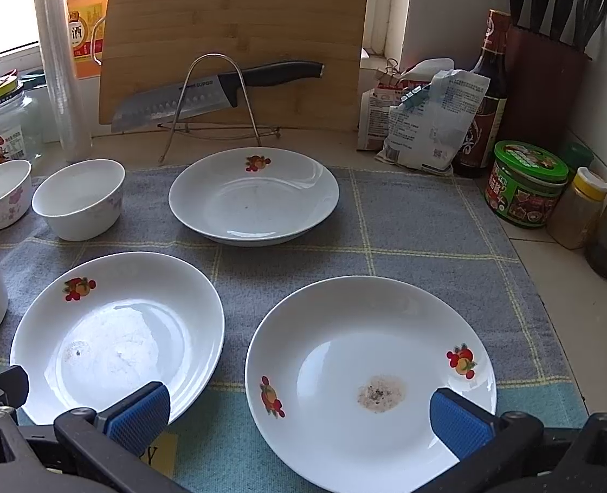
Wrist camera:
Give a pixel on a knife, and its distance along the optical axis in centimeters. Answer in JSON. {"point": [212, 92], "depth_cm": 46.6}
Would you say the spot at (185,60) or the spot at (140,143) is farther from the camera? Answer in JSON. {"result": "spot at (140,143)"}
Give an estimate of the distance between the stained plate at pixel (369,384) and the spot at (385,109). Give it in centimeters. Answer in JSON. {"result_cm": 38.4}
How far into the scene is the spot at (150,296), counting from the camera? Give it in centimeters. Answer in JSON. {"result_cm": 32.3}
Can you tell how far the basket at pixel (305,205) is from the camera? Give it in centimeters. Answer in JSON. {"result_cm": null}
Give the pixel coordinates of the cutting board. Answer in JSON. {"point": [234, 27]}
